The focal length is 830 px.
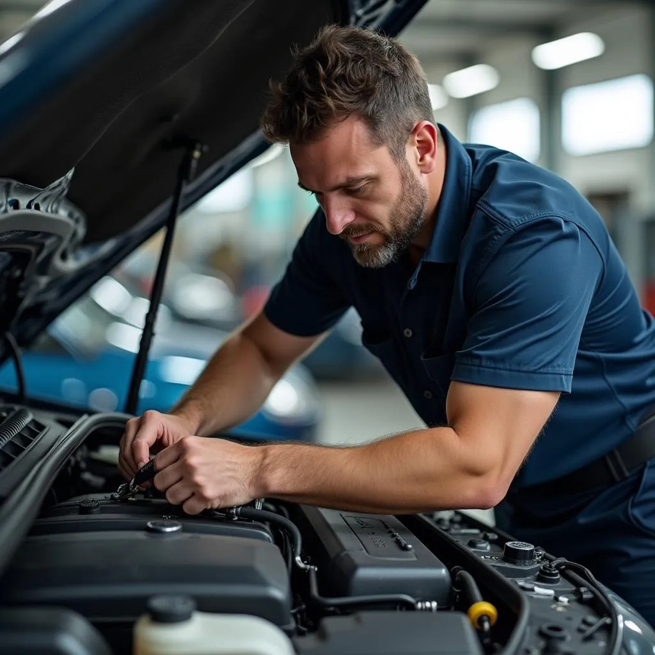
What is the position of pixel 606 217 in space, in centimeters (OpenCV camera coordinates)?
(323, -128, 957)

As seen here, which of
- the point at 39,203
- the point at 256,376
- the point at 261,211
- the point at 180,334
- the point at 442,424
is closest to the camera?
the point at 39,203

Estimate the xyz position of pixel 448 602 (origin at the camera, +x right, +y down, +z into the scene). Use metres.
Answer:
(0.15, 0.34, 1.03)

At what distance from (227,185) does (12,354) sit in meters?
14.9

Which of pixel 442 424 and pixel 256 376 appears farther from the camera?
pixel 256 376

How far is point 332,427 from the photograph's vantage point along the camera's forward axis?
5918 millimetres

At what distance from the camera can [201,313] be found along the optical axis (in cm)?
848

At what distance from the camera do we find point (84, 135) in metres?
1.09

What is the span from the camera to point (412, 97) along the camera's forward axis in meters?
1.34

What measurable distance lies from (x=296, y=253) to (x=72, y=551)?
944 millimetres

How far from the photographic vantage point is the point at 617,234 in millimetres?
7441

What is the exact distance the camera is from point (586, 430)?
55.9 inches

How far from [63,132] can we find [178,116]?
55 cm

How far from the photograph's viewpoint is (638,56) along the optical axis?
9.37 meters

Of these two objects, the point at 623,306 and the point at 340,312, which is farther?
the point at 340,312

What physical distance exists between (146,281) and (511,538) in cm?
864

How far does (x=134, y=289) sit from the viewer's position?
4488mm

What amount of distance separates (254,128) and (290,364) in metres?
0.53

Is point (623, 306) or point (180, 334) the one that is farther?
point (180, 334)

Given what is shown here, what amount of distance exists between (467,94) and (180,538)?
12.4m

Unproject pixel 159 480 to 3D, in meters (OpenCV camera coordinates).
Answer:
(-0.23, 0.21, 1.13)

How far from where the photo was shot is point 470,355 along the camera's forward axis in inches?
47.4

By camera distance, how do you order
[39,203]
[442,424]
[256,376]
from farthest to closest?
1. [256,376]
2. [442,424]
3. [39,203]
